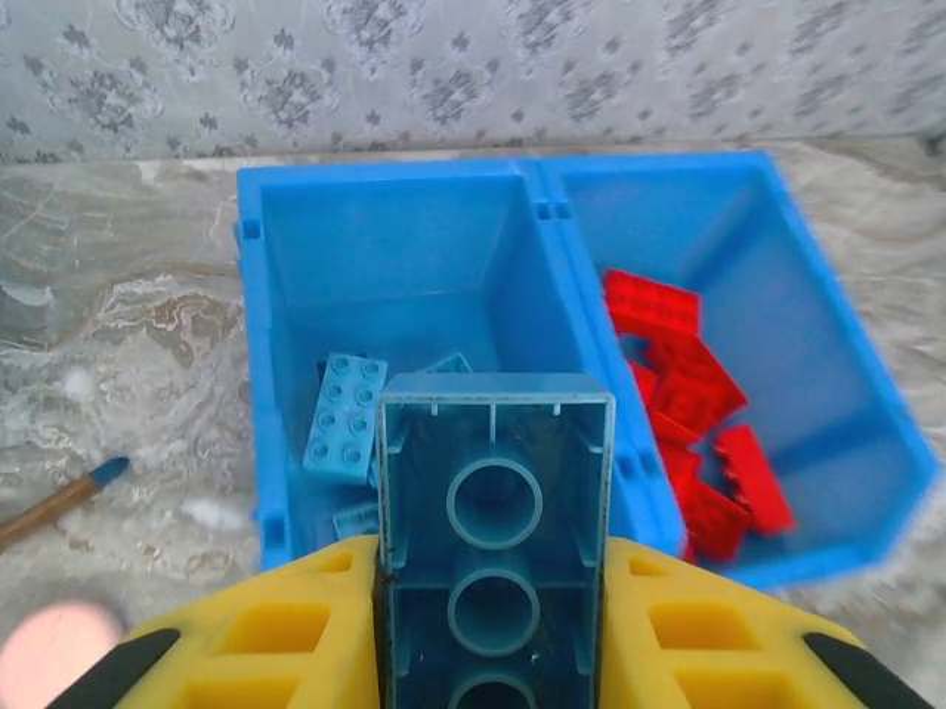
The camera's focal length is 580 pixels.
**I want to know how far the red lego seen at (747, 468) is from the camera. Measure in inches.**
13.3

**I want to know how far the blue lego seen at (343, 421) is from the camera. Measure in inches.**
11.6

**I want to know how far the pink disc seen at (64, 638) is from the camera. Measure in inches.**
10.1

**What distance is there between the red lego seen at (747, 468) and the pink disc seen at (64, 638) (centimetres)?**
35.7

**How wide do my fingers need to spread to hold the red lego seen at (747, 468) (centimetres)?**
2.4

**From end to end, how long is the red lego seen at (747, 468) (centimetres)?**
6.3

